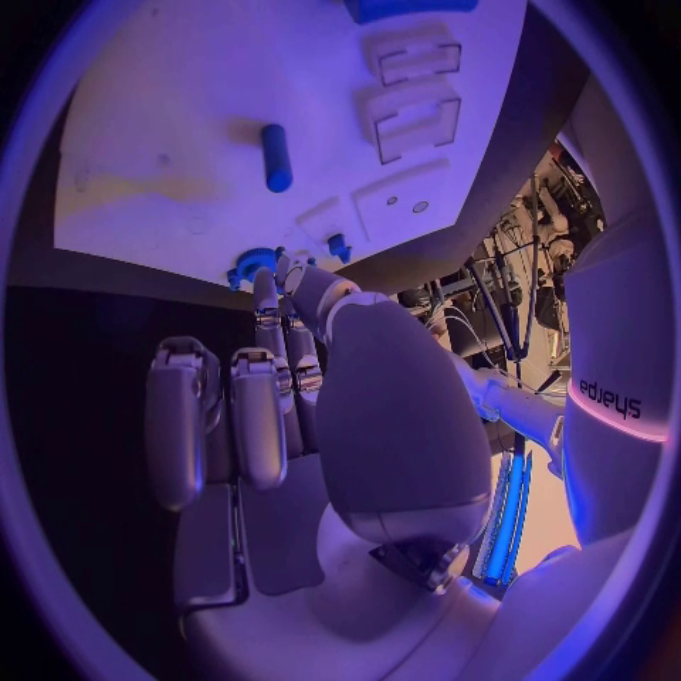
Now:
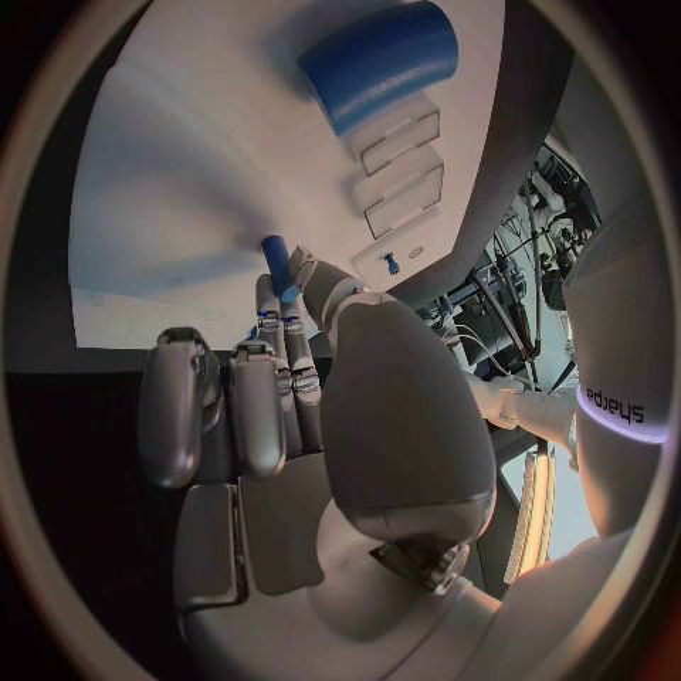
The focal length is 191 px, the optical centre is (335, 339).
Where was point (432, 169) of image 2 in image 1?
[448, 100]
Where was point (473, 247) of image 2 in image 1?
[475, 227]
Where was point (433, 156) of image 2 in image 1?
[451, 91]
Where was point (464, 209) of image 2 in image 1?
[473, 175]
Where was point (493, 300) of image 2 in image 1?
[487, 294]
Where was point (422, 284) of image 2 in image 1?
[420, 255]
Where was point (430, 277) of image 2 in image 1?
[429, 249]
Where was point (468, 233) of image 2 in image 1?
[474, 208]
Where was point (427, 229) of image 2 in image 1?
[435, 182]
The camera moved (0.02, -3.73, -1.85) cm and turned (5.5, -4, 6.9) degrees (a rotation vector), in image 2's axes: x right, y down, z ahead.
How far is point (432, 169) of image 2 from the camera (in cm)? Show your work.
Same point in image 1: (448, 100)
Lens distortion: too large to triangulate
Depth by eye ≈ 10.6 cm
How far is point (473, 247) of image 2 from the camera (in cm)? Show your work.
Same point in image 1: (475, 227)
Lens distortion: too large to triangulate
Depth by eye ≈ 33.9 cm
